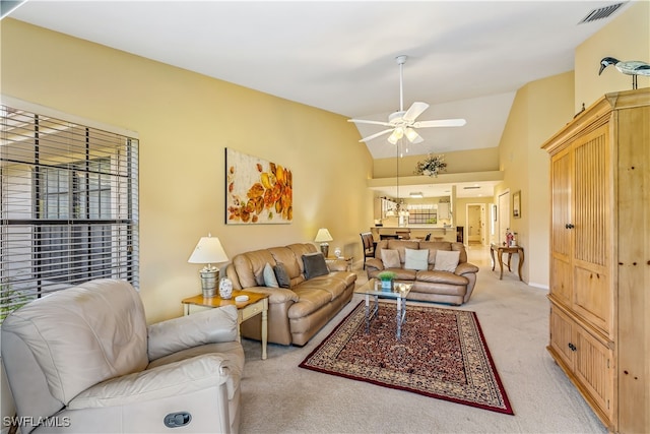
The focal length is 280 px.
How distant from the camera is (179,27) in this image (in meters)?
2.46

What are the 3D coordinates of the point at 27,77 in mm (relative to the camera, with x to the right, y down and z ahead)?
(-2101, -984, 1979)

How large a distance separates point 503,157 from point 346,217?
4400 mm

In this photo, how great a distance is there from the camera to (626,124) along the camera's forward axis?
1615mm

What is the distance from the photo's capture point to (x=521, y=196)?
5.70 m

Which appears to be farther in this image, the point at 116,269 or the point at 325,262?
the point at 325,262

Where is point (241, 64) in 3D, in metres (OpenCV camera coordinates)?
(-0.96, -1.75, 3.21)

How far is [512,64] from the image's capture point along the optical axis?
12.9ft

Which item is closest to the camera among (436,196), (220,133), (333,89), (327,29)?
(327,29)

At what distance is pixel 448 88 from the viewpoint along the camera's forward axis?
14.9ft

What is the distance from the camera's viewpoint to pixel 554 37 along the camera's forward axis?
129 inches

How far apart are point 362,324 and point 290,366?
1223 millimetres

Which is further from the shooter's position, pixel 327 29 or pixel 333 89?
pixel 333 89

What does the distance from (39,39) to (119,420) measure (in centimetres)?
265

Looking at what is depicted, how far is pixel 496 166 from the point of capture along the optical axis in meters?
7.89

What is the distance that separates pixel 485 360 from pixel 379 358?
0.99 meters

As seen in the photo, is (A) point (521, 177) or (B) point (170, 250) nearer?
(B) point (170, 250)

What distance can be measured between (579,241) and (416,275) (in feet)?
8.19

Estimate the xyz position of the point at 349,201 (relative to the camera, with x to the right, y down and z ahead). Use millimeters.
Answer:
(631, -386, 7098)

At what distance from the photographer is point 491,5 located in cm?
251

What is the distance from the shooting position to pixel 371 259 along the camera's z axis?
16.5 ft

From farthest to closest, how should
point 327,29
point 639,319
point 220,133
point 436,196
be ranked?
1. point 436,196
2. point 220,133
3. point 327,29
4. point 639,319

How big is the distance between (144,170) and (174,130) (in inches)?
21.6
